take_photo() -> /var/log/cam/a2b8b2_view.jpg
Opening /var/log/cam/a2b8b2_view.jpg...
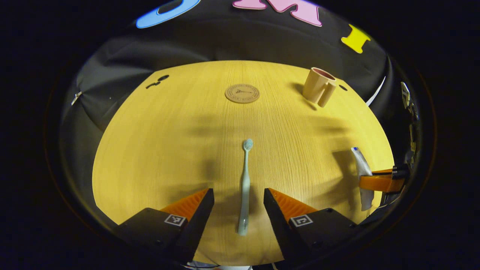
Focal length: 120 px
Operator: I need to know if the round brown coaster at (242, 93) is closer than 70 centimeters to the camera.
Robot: Yes.
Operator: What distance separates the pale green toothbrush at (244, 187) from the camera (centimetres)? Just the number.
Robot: 15.3
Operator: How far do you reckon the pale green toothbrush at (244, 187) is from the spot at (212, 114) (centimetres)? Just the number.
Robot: 17.0
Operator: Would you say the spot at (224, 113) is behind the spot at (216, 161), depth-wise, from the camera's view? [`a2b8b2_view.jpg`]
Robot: Yes.
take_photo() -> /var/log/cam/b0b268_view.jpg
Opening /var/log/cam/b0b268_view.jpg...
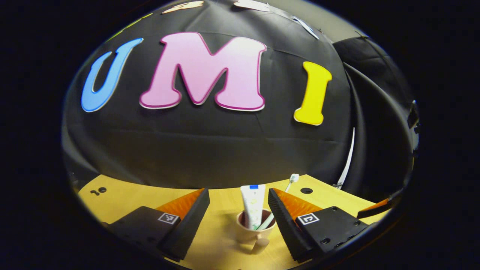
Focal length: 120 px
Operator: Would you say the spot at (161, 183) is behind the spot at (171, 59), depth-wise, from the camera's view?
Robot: Yes.
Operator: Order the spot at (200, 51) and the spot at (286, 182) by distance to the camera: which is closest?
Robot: spot at (200, 51)
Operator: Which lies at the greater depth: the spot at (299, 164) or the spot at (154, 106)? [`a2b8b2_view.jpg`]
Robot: spot at (154, 106)
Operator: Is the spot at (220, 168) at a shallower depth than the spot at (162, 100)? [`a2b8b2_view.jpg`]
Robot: Yes.
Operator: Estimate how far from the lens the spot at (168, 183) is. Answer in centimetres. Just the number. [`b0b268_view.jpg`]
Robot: 33.9
